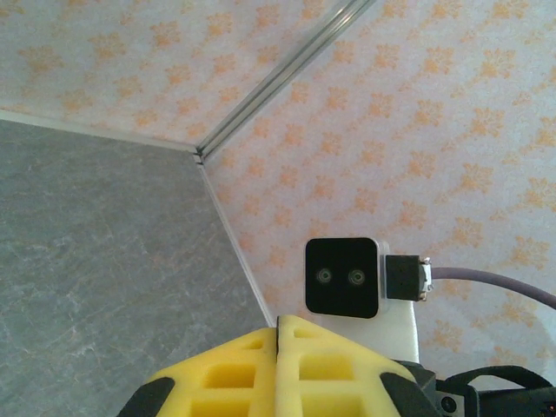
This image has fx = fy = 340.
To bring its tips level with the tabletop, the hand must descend 40.7 centimeters.
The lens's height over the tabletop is 46.9 centimeters.
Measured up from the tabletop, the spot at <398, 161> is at 37.5 centimeters.
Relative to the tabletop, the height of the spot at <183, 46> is 21.7 centimeters.
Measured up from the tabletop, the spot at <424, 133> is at 44.0 centimeters.
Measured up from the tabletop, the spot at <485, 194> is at 46.2 centimeters.
